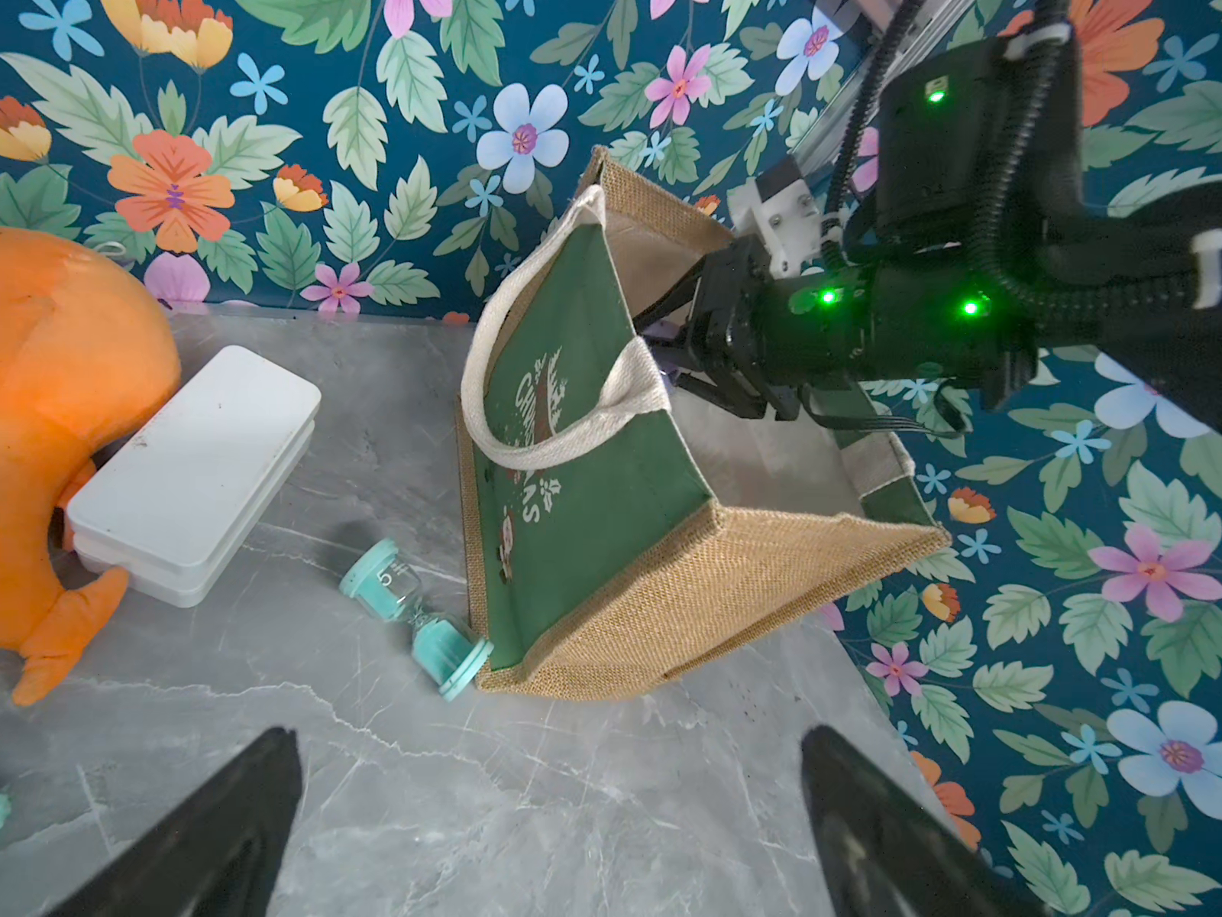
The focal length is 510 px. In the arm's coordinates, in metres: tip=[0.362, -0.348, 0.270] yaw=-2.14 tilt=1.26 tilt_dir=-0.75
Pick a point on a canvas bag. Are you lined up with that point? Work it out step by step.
Canvas bag: pixel (667, 526)
Where the gripper would land if it went straight down: (314, 886)
Offset right in the picture ≈ 0.079 m
Offset up in the picture ≈ 0.104 m
Picture right, in the arm's axes = (cos(yaw), sin(yaw)) = (cos(-2.14), sin(-2.14)) = (-0.539, -0.842)
Picture up, in the arm's axes = (-sin(yaw), cos(yaw)) = (0.842, -0.539)
Move = offset right · picture right + offset up · picture up = 0.079 · (-0.539, -0.842) + 0.104 · (0.842, -0.539) = (0.045, -0.123) m
New position = tip + move = (0.362, -0.348) + (0.045, -0.123) = (0.407, -0.471) m
Length of the move = √(0.045² + (-0.123)²) = 0.131 m
Lined up (within 0.02 m)? 0.131 ≥ 0.02, so no
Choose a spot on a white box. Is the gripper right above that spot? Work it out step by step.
White box: pixel (163, 517)
Where the gripper would land if it went straight down: (314, 886)
Offset right in the picture ≈ -0.126 m
Offset up in the picture ≈ 0.132 m
Picture right, in the arm's axes = (cos(yaw), sin(yaw)) = (cos(-2.14), sin(-2.14)) = (-0.539, -0.842)
Picture up, in the arm's axes = (-sin(yaw), cos(yaw)) = (0.842, -0.539)
Move = offset right · picture right + offset up · picture up = -0.126 · (-0.539, -0.842) + 0.132 · (0.842, -0.539) = (0.179, 0.035) m
New position = tip + move = (0.362, -0.348) + (0.179, 0.035) = (0.541, -0.313) m
Length of the move = √(0.179² + 0.035²) = 0.182 m
Lined up (within 0.02 m)? 0.182 ≥ 0.02, so no
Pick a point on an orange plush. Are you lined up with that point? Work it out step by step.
Orange plush: pixel (20, 345)
Where the gripper would land if it went straight down: (314, 886)
Offset right in the picture ≈ -0.205 m
Offset up in the picture ≈ 0.176 m
Picture right, in the arm's axes = (cos(yaw), sin(yaw)) = (cos(-2.14), sin(-2.14)) = (-0.539, -0.842)
Picture up, in the arm's axes = (-sin(yaw), cos(yaw)) = (0.842, -0.539)
Move = offset right · picture right + offset up · picture up = -0.205 · (-0.539, -0.842) + 0.176 · (0.842, -0.539) = (0.259, 0.078) m
New position = tip + move = (0.362, -0.348) + (0.259, 0.078) = (0.621, -0.270) m
Length of the move = √(0.259² + 0.078²) = 0.270 m
Lined up (within 0.02 m)? 0.270 ≥ 0.02, so no
